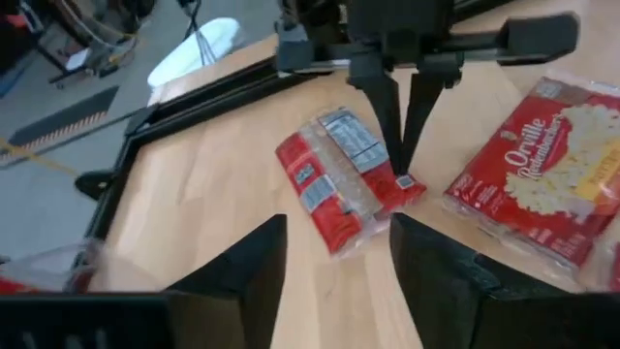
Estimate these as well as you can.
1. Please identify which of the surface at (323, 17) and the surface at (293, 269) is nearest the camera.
The surface at (293, 269)
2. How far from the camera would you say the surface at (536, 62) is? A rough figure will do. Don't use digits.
Nineteen centimetres
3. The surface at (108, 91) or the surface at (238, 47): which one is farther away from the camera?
The surface at (108, 91)
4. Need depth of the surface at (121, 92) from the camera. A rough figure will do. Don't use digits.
Two hundred ninety centimetres
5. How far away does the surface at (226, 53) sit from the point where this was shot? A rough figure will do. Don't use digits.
One hundred fifteen centimetres
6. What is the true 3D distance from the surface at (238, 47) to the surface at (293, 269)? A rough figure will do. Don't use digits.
One hundred fifteen centimetres
